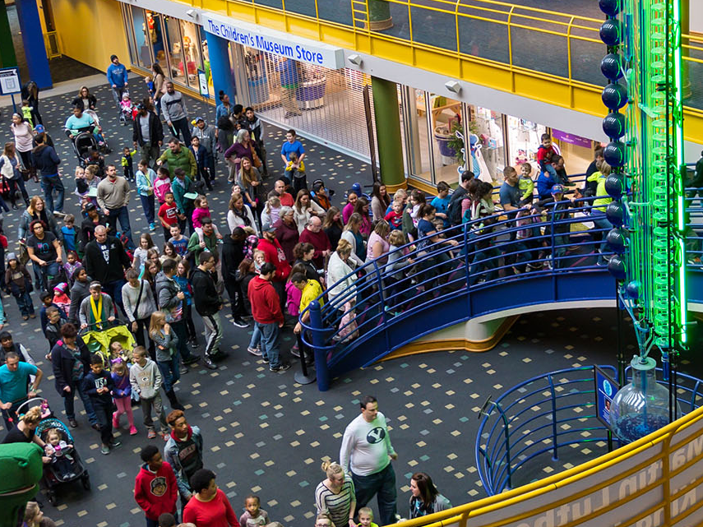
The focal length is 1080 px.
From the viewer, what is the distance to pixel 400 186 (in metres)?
19.3

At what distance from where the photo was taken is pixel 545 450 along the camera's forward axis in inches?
441

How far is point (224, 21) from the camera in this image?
70.6 ft

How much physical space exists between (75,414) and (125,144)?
36.9ft

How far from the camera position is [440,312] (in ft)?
43.2

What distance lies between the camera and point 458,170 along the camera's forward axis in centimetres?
1885

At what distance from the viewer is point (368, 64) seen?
17.9 m

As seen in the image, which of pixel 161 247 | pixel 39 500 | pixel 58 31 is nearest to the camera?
pixel 39 500

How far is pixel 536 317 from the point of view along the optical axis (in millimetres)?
14241

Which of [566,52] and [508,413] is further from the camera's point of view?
[566,52]

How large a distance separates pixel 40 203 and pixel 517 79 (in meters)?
6.80

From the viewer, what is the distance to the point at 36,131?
21615mm

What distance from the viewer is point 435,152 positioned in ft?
62.8

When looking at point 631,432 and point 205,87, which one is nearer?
point 631,432

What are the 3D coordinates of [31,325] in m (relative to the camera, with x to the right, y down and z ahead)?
(-4.36, 0.84, 14.95)

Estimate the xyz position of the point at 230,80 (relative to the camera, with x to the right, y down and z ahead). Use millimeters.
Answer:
(-2769, -4195, 24691)

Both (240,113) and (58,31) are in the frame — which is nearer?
(240,113)

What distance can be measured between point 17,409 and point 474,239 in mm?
5427

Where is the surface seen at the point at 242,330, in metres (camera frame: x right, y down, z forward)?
(-1.44, 0.87, 14.43)

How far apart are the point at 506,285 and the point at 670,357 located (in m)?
4.56

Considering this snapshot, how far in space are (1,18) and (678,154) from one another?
79.0 feet

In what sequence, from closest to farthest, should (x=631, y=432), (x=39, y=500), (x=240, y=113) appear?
(x=631, y=432)
(x=39, y=500)
(x=240, y=113)

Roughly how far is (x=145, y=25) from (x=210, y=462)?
721 inches
